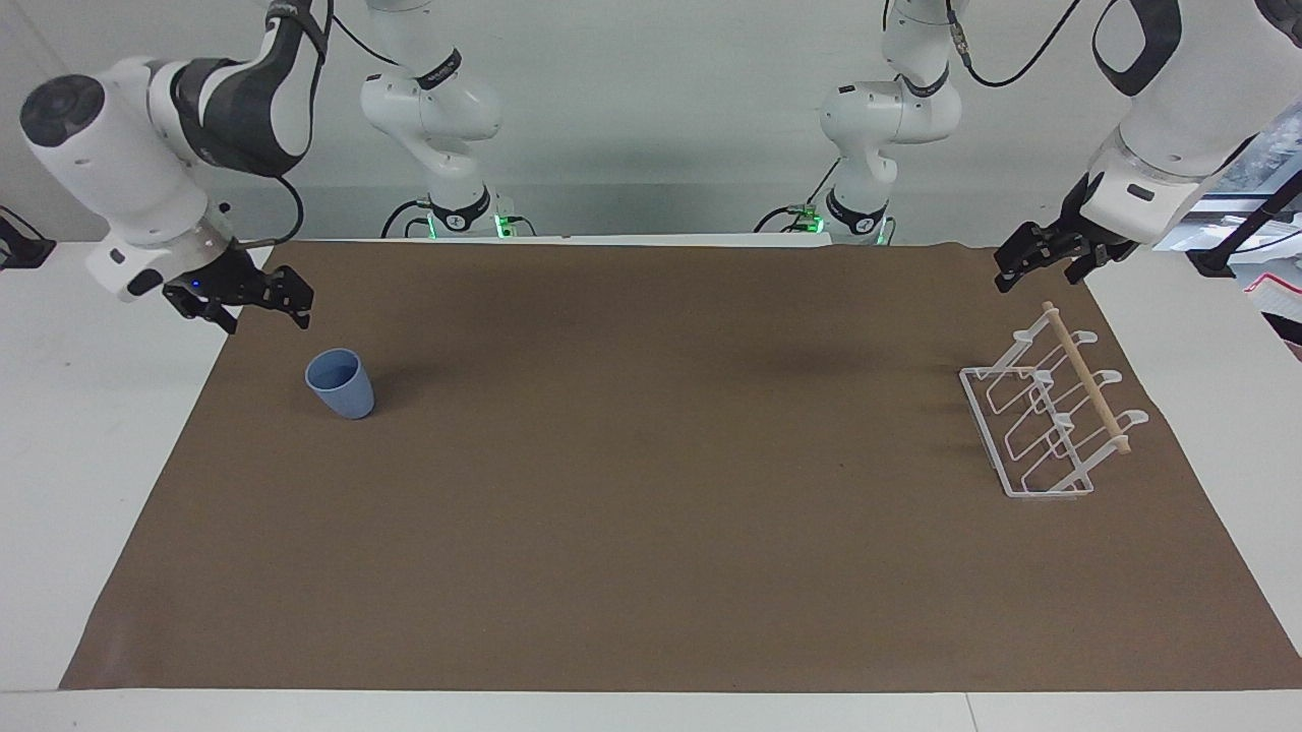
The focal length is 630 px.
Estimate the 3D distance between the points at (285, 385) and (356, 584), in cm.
38.0
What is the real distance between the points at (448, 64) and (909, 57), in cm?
75.5
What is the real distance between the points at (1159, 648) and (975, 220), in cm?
152.8
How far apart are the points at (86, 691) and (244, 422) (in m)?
0.386
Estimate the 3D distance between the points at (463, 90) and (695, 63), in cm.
74.8
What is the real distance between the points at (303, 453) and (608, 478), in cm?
47.4
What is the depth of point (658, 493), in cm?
94.0
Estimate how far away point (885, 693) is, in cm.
78.2
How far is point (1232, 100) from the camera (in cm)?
47.9
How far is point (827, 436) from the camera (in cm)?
99.9
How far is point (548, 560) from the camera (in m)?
0.878
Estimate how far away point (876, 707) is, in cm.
77.5
